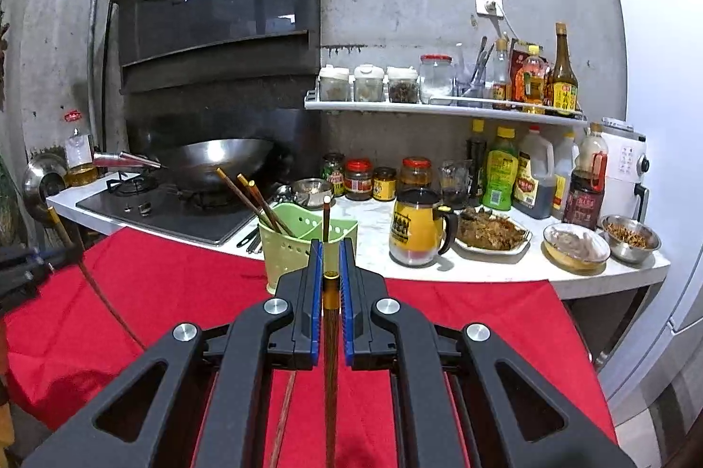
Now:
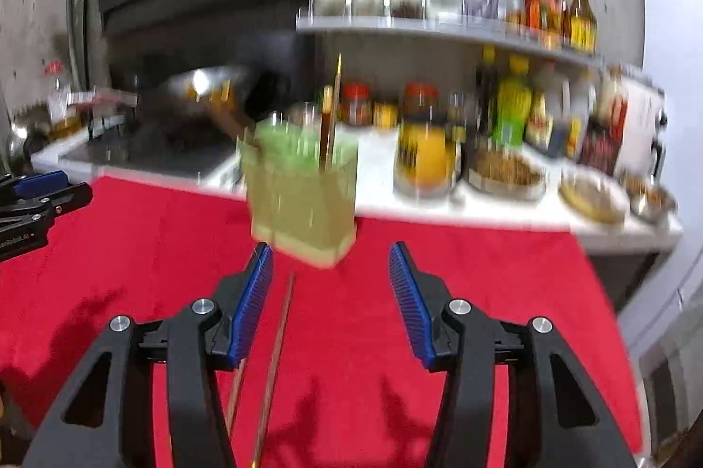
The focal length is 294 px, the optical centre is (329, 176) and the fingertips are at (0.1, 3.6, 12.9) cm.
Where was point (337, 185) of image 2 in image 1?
[338, 255]
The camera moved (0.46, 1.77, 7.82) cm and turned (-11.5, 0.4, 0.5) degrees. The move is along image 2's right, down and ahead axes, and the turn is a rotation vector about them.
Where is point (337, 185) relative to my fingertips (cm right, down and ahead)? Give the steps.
Match in image 1: (338, 255)
Lens distortion: small
Corrected for the turn = (338, 255) rotated by (11.5, -0.4, -0.5) degrees = (336, 194)
Disparity in y = 194 - 185 = 9 px, too small to triangulate
Estimated depth ≈ 32.3 cm
Right of the camera = (x - centre x) × depth / focal length = (337 - 329) × 32.3 / 294 = 0.9 cm
Down from the camera = (y - centre y) × depth / focal length = (185 - 176) × 32.3 / 294 = 1.0 cm
Offset = (right, down, depth) - fingertips = (0.9, 1.0, 32.3) - (0.1, 3.6, 12.9) = (0.8, -2.6, 19.4) cm
If I closed now, would that point be between the fingertips? no
